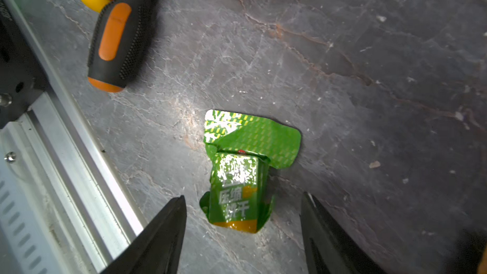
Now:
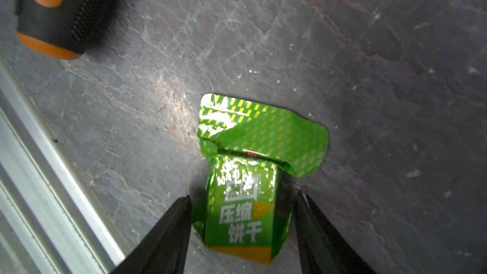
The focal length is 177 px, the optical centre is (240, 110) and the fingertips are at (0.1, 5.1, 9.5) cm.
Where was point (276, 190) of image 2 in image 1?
[258, 177]
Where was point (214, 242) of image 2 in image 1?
[215, 218]
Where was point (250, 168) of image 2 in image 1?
[239, 161]
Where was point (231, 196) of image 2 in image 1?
[227, 183]
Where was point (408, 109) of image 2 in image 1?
[363, 113]
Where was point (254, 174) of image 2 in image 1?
[242, 166]
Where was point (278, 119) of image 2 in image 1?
[261, 125]
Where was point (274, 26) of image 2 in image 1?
[255, 58]
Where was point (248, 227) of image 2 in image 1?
[239, 205]
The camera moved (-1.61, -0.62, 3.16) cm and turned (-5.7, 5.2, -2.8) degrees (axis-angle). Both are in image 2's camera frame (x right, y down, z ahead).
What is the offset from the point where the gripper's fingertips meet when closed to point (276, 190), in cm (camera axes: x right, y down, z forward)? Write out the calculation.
Match in image 1: (258, 177)
Lens distortion: small
With the camera's turn undone = (258, 177) rotated by (5.7, -5.2, 2.8) degrees = (239, 158)
Shift in x = 239 - 276 = -37 px
Pixels from centre = 239 - 240 = -1 px
Depth = (focal length * move right - pixels from centre * move ahead) / shift = (177 * (-1.61) - (-1) * 3.16) / (-37) = (-284.97 - (-3.16)) / (-37) = -281.81 / (-37) = 7.6 cm
Right of the camera ~ 1.6 cm
Down from the camera ~ 3.2 cm
From the fingertips = (right, down, depth) - fingertips = (1.6, 3.2, 7.6) - (0.1, 5.1, 9.5) = (1.5, -1.9, -1.9) cm
Between the fingers? no
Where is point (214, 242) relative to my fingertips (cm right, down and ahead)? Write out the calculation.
Match in image 1: (215, 218)
Lens distortion: small
With the camera's turn undone = (215, 218) rotated by (5.7, -5.2, 2.8) degrees = (195, 195)
Shift in y = 195 - 242 = -47 px
Pixels from centre = 195 - 110 = 85 px
Depth = (focal length * move down - pixels from centre * move ahead) / shift = (177 * (-0.62) - 85 * 3.16) / (-47) = (-109.74 - 268.6) / (-47) = -378.34 / (-47) = 8.0 cm
Right of the camera ~ -1.2 cm
Down from the camera ~ 5.6 cm
From the fingertips = (right, down, depth) - fingertips = (-1.2, 5.6, 8.0) - (0.1, 5.1, 9.5) = (-1.3, 0.5, -1.5) cm
Between the fingers? yes
